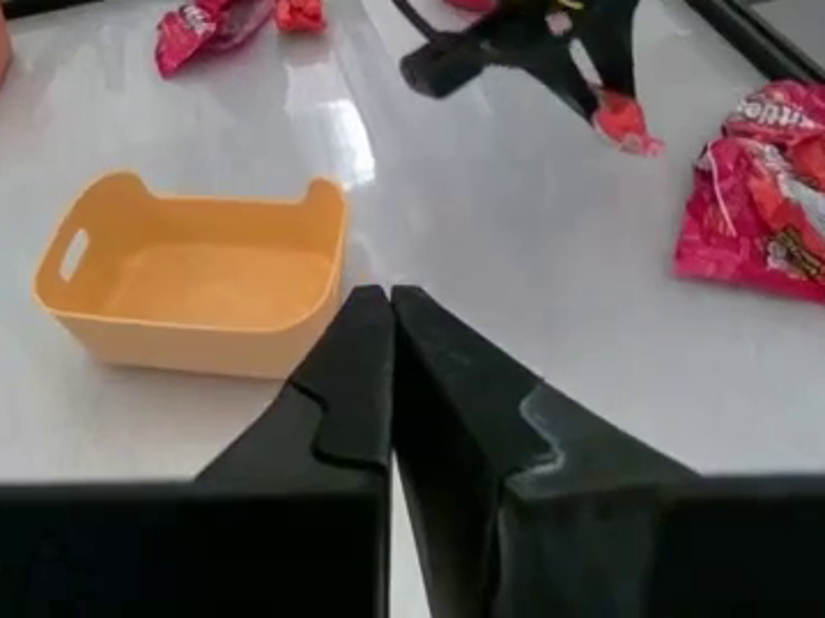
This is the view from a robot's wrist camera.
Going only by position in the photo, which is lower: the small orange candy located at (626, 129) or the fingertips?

The fingertips.

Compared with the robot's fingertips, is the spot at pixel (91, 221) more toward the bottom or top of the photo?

Top.

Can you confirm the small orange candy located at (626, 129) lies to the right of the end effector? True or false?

True.

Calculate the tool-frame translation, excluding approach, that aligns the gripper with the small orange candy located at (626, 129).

15.9 centimeters right and 5.2 centimeters down.

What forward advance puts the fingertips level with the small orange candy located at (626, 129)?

Roughly 31.0 centimeters.

